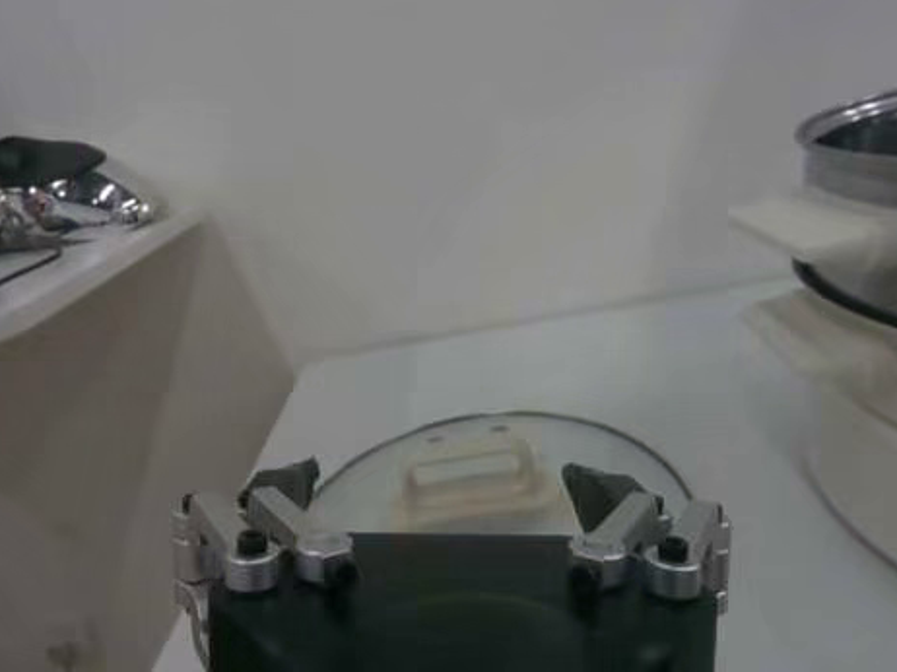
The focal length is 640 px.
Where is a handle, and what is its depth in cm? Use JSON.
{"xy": [826, 348], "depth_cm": 30.4}
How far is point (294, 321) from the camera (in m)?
0.754
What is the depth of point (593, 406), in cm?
54.2
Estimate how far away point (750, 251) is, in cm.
68.1
